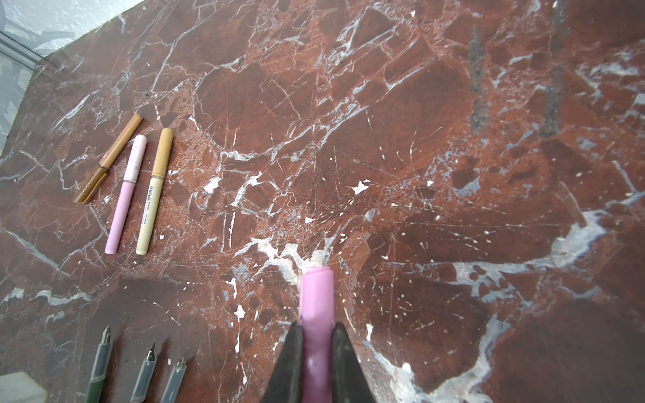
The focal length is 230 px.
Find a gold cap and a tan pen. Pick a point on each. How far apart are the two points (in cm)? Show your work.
Gold cap: pixel (162, 155), depth ≈ 26.7 cm
Tan pen: pixel (95, 179), depth ≈ 30.5 cm
Difference in the image plane ≈ 11.8 cm
Depth difference = 30.5 - 26.7 = 3.8 cm
Total distance = sqrt(difference in the image plane^2 + depth difference^2) = sqrt(11.8^2 + 3.8^2) = 12.4 cm
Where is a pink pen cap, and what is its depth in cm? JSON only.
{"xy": [135, 158], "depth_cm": 28.3}
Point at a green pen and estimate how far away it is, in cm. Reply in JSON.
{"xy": [97, 379], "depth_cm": 21.8}
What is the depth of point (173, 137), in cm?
28.4
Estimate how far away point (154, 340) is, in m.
0.218
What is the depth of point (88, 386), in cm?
21.7
